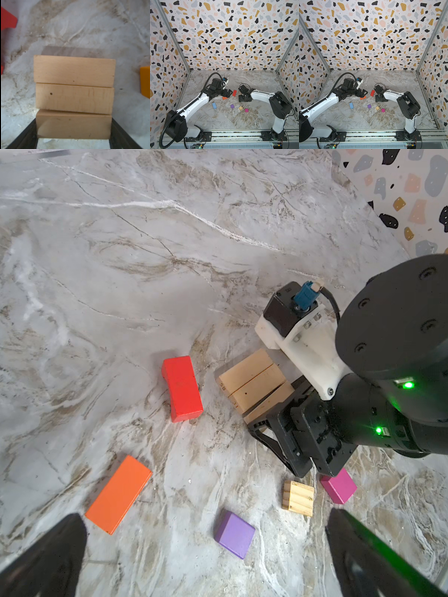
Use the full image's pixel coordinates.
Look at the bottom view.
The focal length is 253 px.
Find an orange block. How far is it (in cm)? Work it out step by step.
Location: (119, 493)
Edges: (106, 485), (132, 504)
Span in the image = √((132 - 106)² + (504 - 485)²) = 32 px
Actual span ≈ 3.0 cm
Distance = focal length · actual span / span in the image = 253 · 3.0 / 32 = 23.7 cm
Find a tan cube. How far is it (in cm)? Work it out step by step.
Location: (298, 498)
Edges: (282, 493), (313, 502)
Span in the image = √((313 - 282)² + (502 - 493)²) = 32 px
Actual span ≈ 3.5 cm
Distance = focal length · actual span / span in the image = 253 · 3.5 / 32 = 27.7 cm
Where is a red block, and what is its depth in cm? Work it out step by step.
Location: (181, 389)
Edges: (175, 357), (188, 419)
Span in the image = √((188 - 175)² + (419 - 357)²) = 63 px
Actual span ≈ 6.4 cm
Distance = focal length · actual span / span in the image = 253 · 6.4 / 63 = 25.7 cm
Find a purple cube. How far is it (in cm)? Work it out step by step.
Location: (234, 532)
Edges: (218, 526), (251, 543)
Span in the image = √((251 - 218)² + (543 - 526)²) = 37 px
Actual span ≈ 3.5 cm
Distance = focal length · actual span / span in the image = 253 · 3.5 / 37 = 23.9 cm
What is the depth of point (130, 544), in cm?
23.8
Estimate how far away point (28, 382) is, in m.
0.255
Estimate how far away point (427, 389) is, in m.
0.111
